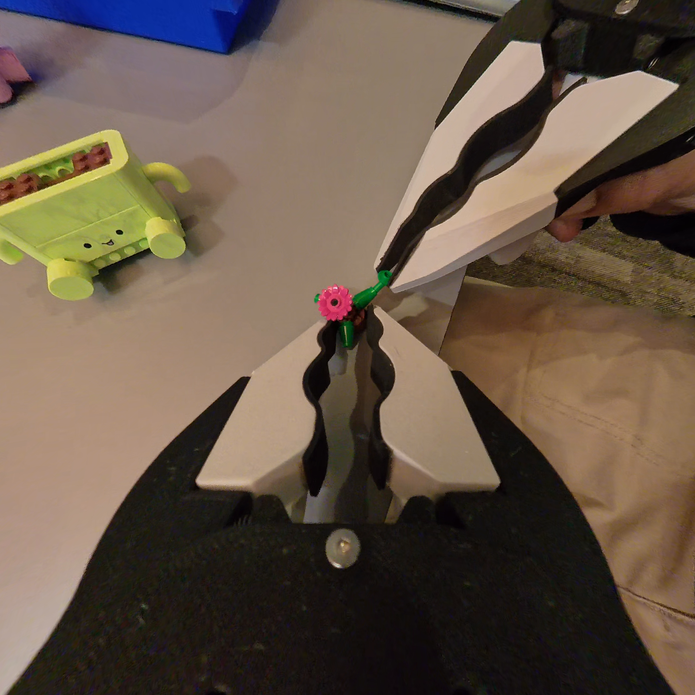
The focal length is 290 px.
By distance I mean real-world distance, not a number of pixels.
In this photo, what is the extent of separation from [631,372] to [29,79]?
444 mm

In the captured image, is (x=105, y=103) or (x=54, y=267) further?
(x=105, y=103)

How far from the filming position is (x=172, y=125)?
189mm

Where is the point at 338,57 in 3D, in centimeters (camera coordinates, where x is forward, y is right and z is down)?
(20.7, -0.6, -20.3)

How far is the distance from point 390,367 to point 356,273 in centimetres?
8.3

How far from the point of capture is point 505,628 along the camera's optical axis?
0.04 metres

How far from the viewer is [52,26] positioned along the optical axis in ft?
0.68

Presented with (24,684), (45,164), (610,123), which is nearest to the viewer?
(24,684)

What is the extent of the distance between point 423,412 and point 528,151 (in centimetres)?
9.8

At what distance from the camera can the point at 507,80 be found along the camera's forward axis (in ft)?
0.37

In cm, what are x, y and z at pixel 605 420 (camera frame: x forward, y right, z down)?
(19.3, 17.0, 4.9)

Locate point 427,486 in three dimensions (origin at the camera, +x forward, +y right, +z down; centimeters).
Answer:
(6.4, 1.8, 3.1)

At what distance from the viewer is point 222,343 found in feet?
0.51

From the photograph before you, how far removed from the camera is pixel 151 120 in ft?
0.62

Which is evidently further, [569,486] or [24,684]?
[569,486]

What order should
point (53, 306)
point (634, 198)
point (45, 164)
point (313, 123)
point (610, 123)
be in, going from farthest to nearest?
point (313, 123), point (53, 306), point (45, 164), point (634, 198), point (610, 123)

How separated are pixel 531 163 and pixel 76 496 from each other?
0.23 metres

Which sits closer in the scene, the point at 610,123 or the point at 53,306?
the point at 610,123

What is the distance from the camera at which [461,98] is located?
0.12 meters

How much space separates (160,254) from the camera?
0.15m

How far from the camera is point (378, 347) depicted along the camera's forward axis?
4.20 inches

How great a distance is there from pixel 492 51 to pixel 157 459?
18.6 cm

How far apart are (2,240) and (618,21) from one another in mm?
257
